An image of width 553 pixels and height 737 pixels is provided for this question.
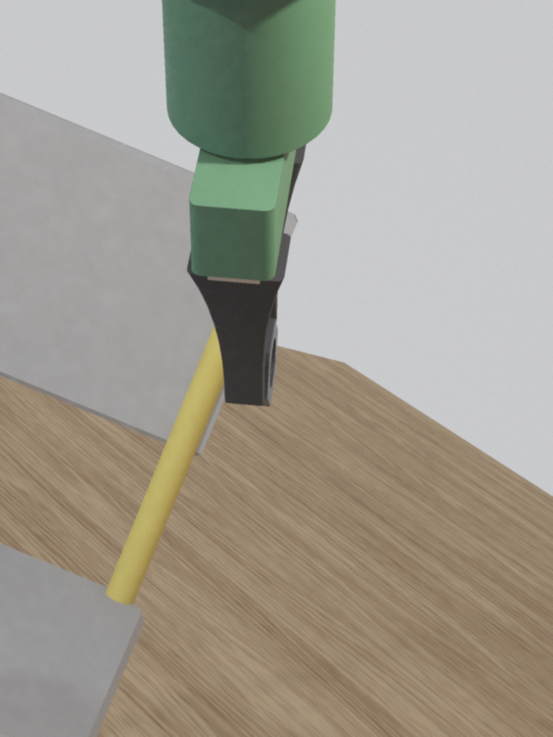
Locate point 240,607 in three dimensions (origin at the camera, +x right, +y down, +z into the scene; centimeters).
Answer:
(-6.3, 42.4, 348.3)

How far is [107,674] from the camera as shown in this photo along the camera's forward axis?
5.317ft

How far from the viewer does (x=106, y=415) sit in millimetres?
1788

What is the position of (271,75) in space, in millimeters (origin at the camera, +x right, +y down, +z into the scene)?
(-2, -96, 641)

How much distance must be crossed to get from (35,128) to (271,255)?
3.654 feet

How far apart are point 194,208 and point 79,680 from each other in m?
0.988

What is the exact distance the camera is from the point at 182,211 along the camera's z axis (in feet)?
5.746

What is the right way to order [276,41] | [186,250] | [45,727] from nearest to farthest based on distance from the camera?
1. [276,41]
2. [45,727]
3. [186,250]

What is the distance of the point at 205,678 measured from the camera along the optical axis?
10.074 ft

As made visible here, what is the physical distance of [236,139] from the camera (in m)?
0.659

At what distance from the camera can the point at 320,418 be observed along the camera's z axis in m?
5.329

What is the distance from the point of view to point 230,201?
65.4 centimetres

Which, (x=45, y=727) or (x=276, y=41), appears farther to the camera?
(x=45, y=727)

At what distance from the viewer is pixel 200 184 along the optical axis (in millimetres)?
660

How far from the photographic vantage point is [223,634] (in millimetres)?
3305

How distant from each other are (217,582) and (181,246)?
1.878 metres

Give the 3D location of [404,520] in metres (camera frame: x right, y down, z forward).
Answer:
(0.300, 0.356, 4.597)

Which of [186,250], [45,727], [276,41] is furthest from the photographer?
[186,250]

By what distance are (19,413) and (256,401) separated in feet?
11.245

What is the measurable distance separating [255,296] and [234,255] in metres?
0.033

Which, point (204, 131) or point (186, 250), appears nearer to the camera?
point (204, 131)

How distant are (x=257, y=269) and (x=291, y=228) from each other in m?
1.082
